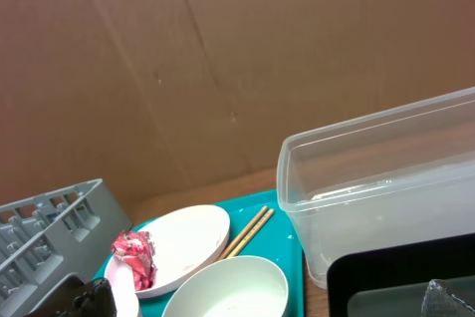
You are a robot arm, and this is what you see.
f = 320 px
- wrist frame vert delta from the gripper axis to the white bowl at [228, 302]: 18.9 centimetres down
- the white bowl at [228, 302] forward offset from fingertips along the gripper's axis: 18.2 centimetres
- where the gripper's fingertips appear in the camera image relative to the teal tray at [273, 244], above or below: below
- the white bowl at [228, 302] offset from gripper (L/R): 4.2 centimetres to the left
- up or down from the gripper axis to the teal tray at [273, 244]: down
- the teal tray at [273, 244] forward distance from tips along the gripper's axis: 27.8 centimetres
